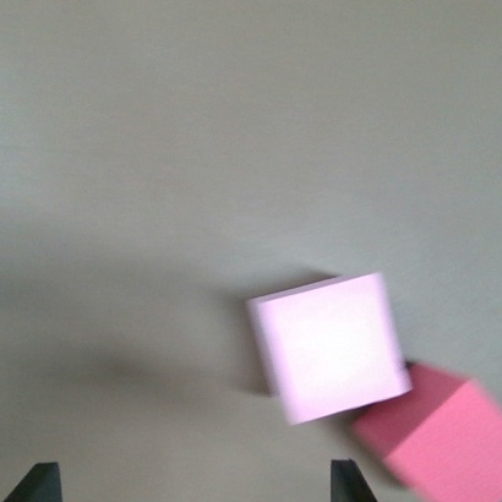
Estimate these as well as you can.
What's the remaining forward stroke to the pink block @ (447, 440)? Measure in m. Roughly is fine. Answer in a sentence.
For the fingertips to be even with the pink block @ (447, 440), the arm must advance 0.07 metres.
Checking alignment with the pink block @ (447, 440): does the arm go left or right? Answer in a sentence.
For alignment with the pink block @ (447, 440), the direction of travel is right.
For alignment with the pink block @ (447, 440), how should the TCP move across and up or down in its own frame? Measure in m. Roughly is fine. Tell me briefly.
Go 0.12 metres to the right and 0.02 metres down.
